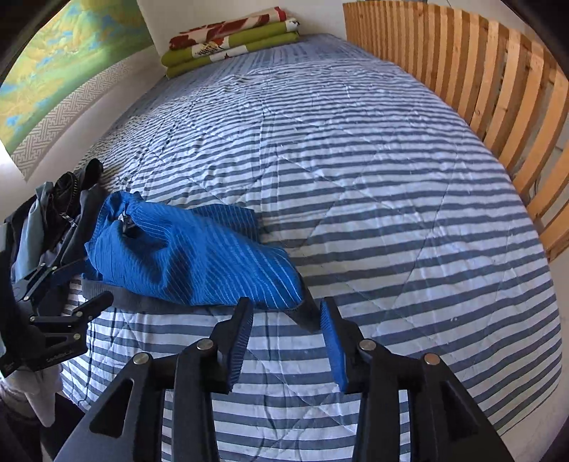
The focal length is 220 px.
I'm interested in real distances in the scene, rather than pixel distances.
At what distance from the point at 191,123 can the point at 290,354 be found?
491 millimetres

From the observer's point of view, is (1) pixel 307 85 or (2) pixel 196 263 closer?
(2) pixel 196 263

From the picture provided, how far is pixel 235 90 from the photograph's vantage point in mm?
465

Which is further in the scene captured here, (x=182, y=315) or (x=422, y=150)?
(x=422, y=150)

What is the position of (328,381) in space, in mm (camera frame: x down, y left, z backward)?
(105, -33, -146)

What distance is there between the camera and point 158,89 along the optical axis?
91.5cm

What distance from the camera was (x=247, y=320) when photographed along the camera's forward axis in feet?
0.332

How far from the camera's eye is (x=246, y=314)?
0.102 metres

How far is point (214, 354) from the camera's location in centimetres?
7.3

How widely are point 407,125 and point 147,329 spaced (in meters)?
0.454

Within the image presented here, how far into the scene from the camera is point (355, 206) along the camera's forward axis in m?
0.217

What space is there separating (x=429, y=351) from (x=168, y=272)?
23.8cm

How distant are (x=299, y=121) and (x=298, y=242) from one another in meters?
0.227

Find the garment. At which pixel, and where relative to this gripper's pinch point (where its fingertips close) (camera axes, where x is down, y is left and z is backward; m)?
[192, 263], offset (-0.022, 0.082, -0.050)

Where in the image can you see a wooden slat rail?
(498,89)

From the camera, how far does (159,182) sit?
31.8cm

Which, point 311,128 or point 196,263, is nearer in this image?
point 196,263

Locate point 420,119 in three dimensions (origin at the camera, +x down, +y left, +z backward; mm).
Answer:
(-217, -229, -275)

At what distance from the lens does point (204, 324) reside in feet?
0.617
